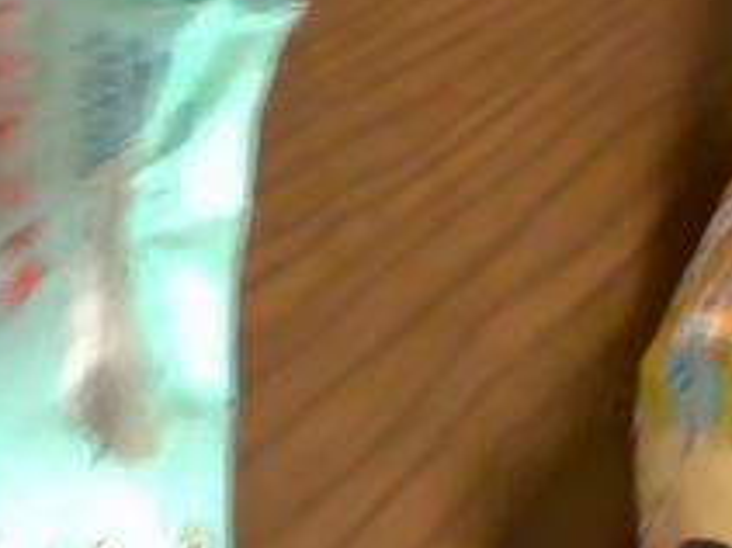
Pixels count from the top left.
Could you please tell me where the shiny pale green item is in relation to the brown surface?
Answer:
On top of it
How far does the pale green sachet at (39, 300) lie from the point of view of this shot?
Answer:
141mm
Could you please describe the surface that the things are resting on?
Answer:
It is a brown surface with a dark, diagonal wood grain.
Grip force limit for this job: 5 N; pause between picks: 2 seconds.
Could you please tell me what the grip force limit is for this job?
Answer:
The grip force limit is 5 N.
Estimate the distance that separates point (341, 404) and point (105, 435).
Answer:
88mm
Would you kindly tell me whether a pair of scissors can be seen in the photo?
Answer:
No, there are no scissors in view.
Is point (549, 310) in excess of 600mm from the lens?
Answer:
no
